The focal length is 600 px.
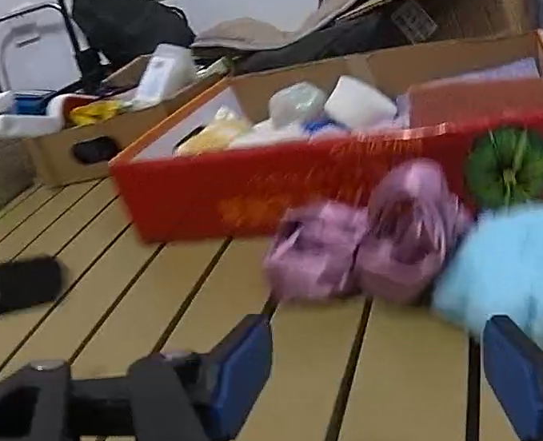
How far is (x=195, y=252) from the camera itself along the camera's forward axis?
0.440m

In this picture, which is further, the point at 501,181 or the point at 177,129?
the point at 177,129

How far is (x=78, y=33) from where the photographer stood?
3.472 ft

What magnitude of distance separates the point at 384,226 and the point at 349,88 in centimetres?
25.5

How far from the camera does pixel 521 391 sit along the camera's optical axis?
0.307 feet

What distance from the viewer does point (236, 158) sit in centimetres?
39.7

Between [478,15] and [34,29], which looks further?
[34,29]

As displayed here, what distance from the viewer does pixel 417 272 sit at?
281mm

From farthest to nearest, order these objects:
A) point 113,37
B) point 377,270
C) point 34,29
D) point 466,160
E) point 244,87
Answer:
point 34,29, point 113,37, point 244,87, point 466,160, point 377,270

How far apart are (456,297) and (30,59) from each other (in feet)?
4.533

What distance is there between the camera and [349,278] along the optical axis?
332 millimetres

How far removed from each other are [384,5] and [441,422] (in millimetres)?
606

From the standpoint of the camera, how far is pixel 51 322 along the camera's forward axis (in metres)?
0.405

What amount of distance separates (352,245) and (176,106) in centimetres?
35.7

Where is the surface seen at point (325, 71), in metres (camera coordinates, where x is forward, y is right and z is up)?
(0.584, 0.053, 0.149)

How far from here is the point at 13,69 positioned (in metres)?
1.407

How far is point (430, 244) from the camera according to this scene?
0.892 feet

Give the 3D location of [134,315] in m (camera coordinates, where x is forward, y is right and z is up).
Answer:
(0.381, -0.091, -0.062)

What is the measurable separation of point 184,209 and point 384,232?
18.1 centimetres

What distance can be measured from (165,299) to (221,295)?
0.136ft

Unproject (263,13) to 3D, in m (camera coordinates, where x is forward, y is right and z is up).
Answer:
(1.163, -0.025, 0.417)

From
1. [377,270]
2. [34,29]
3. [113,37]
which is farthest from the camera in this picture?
[34,29]
